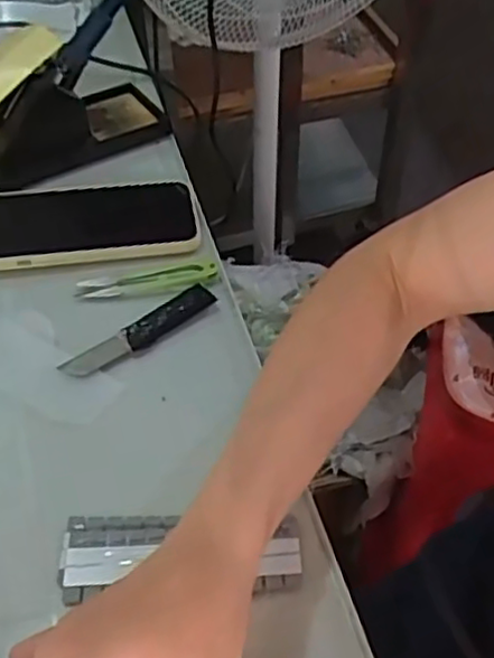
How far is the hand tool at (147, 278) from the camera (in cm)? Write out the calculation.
Edges: (75, 294), (219, 271)
Real span across the line of sight ≈ 10.7 cm
Span in pixels = √((219 - 75)² + (294 - 271)²) = 146 px
Focal length ≈ 740 px
Distance from the camera = focal length · real span / span in pixels = 740 · 10.7 / 146 = 54.2 cm
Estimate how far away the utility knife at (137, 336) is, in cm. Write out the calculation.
Edges: (69, 375), (210, 291)
Real span across the line of sight ≈ 11.3 cm
Span in pixels = √((210 - 69)² + (375 - 291)²) = 164 px
Distance from the camera = focal length · real span / span in pixels = 740 · 11.3 / 164 = 51.0 cm
